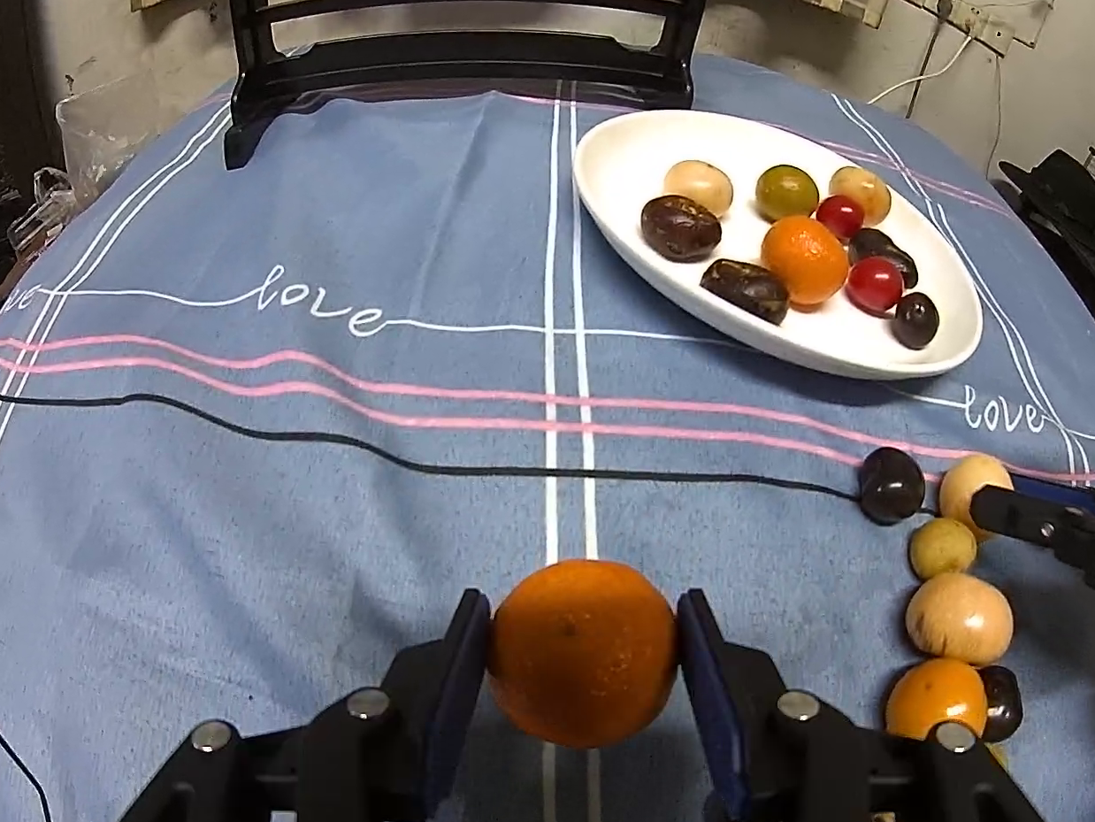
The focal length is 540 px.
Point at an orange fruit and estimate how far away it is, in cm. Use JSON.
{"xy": [583, 653], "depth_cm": 10.6}
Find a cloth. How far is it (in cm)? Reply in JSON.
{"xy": [283, 381], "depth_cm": 19.4}
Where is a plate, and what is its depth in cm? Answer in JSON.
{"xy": [623, 162], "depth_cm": 29.4}
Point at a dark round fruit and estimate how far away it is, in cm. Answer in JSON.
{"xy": [888, 481], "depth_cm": 19.3}
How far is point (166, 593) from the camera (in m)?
0.144
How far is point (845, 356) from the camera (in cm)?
20.1
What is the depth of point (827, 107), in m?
0.440
